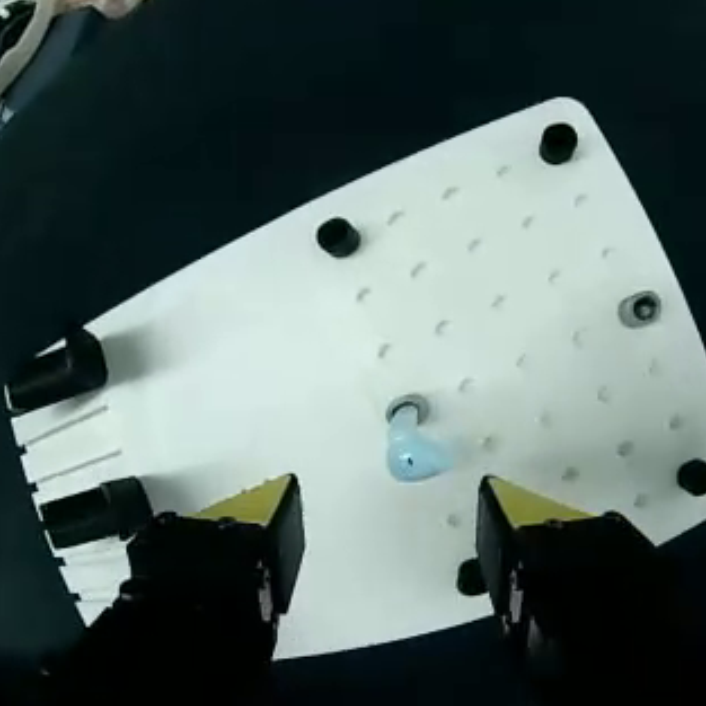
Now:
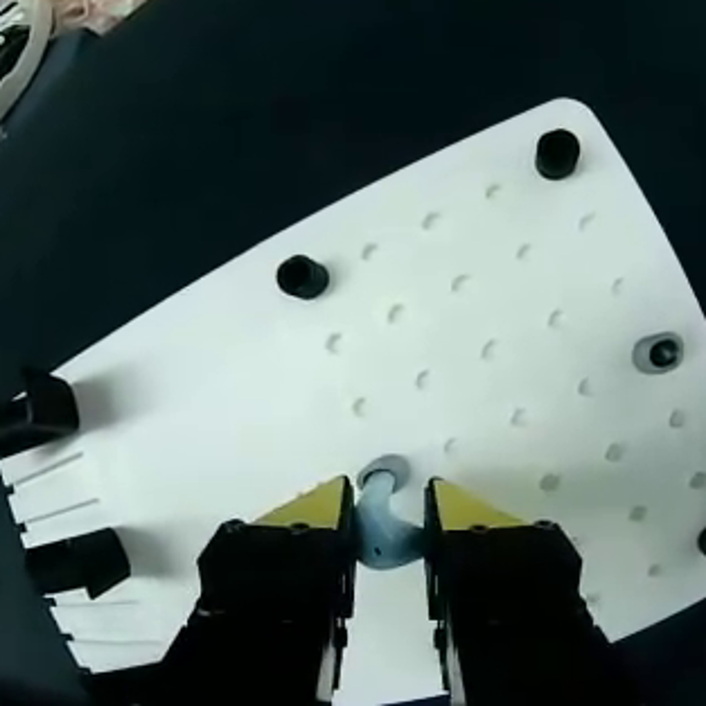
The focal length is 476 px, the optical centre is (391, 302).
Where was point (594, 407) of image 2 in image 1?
[586, 354]
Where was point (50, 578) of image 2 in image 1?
[79, 528]
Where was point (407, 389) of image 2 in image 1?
[428, 336]
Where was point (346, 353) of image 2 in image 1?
[374, 304]
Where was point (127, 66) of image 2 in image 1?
[155, 44]
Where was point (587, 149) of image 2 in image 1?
[583, 140]
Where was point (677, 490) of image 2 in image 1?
[658, 430]
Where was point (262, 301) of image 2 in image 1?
[299, 258]
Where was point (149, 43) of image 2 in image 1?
[179, 24]
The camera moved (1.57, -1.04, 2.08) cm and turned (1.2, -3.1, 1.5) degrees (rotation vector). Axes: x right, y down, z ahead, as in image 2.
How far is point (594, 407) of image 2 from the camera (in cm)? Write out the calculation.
Match in image 1: (586, 354)
Lens distortion: too large to triangulate
Depth ≈ 11.7 cm
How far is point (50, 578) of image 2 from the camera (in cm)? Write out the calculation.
Match in image 1: (79, 528)
Lens distortion: too large to triangulate
Depth ≈ 12.5 cm
